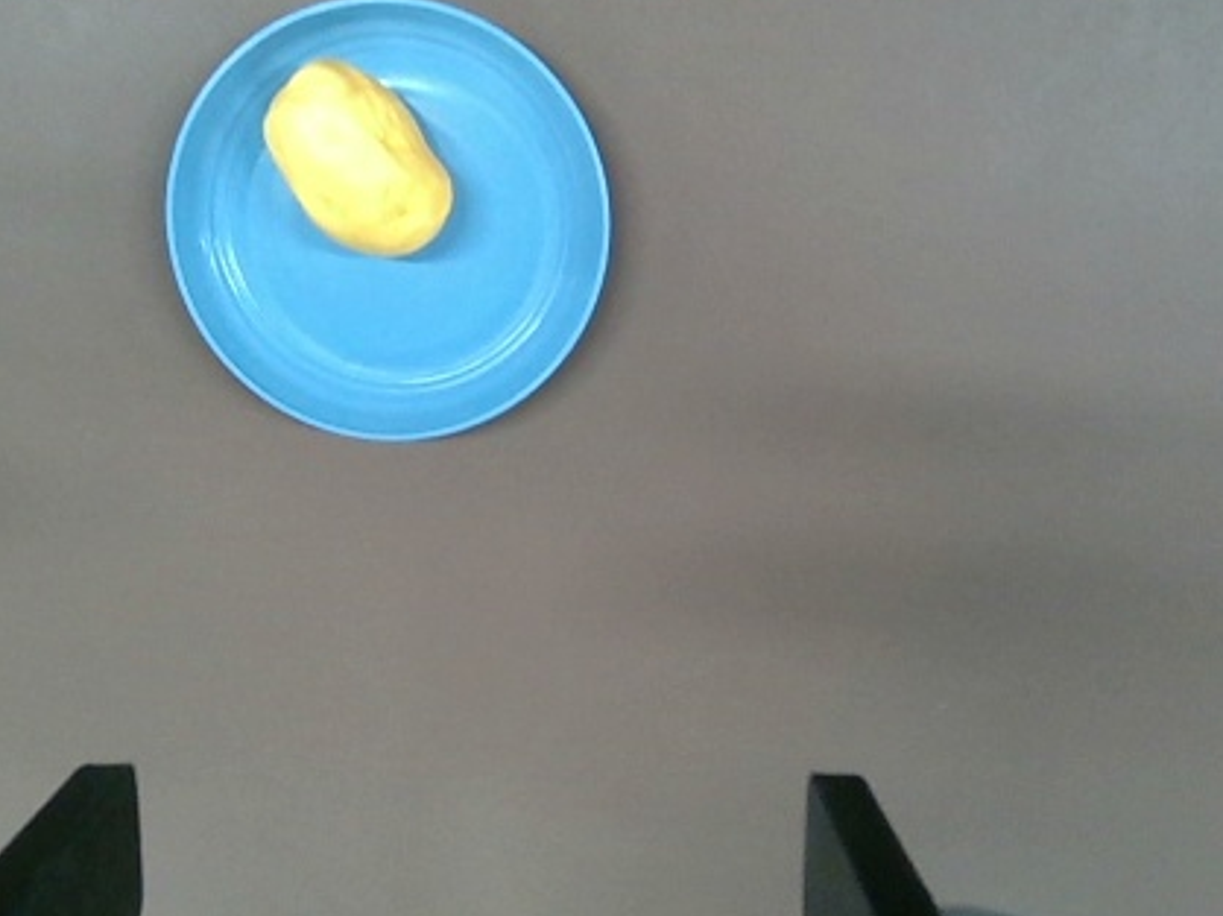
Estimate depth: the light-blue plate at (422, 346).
53.6 cm
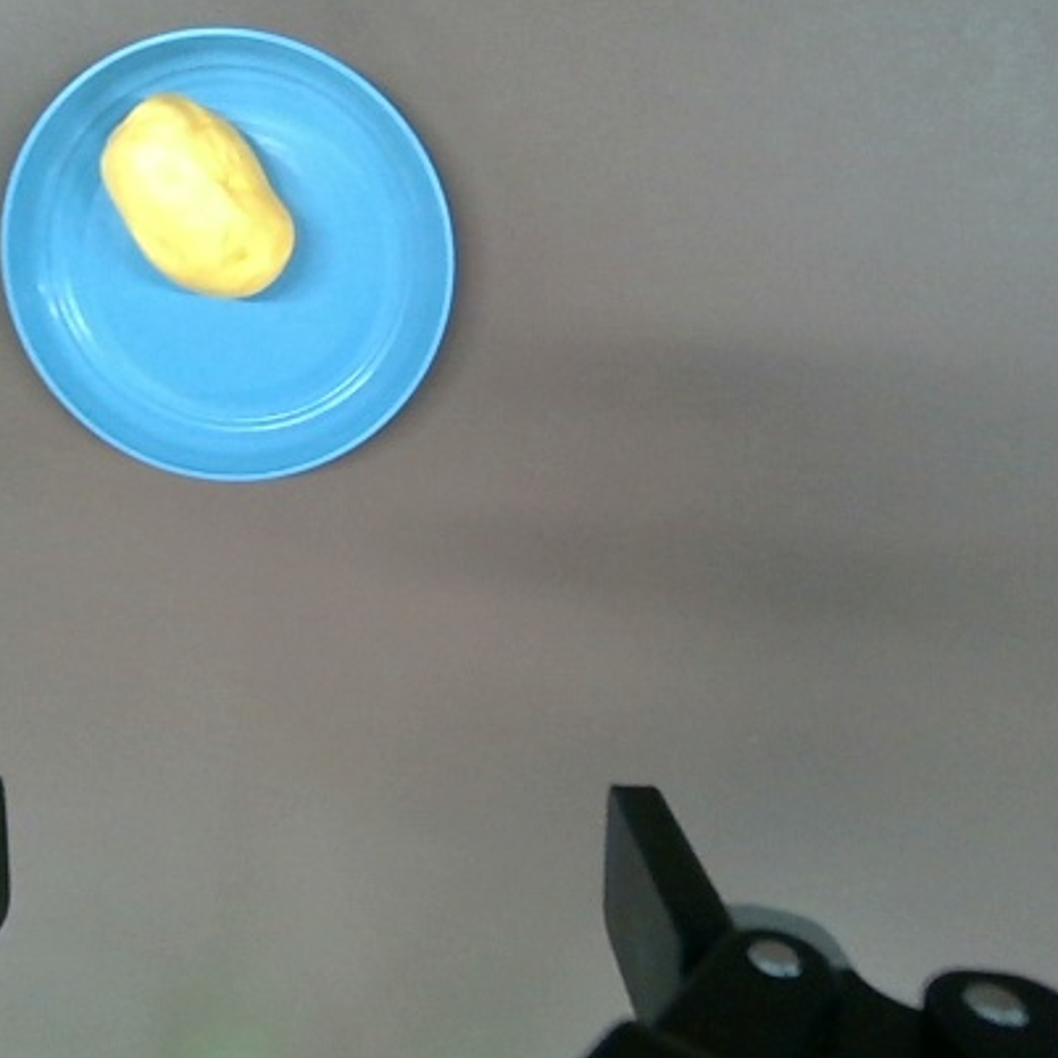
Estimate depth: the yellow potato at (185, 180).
41.1 cm
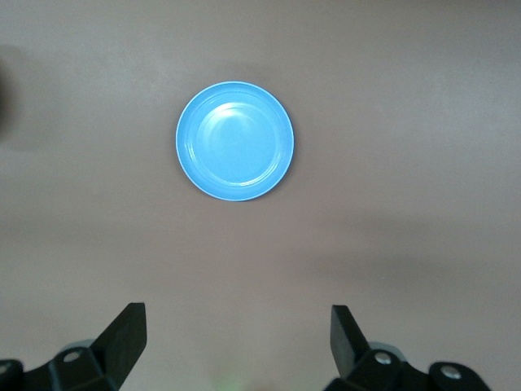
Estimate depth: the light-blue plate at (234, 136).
54.4 cm
